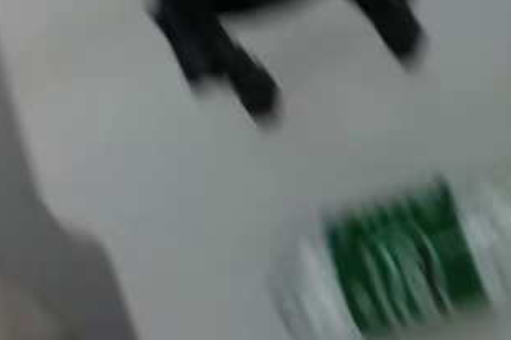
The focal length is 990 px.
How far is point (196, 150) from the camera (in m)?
0.567
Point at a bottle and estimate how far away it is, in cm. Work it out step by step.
Position in the image: (393, 265)
Edges: (466, 177), (505, 304)
Size in pixels = √((505 − 466)² + (304 − 177)²) = 133 px
Physical size ≈ 5.5 cm
Distance from the camera = focal length × physical size ÷ size in pixels = 990 × 5.5 ÷ 133 = 40.9 cm
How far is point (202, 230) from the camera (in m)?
0.520
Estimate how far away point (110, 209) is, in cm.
55.3
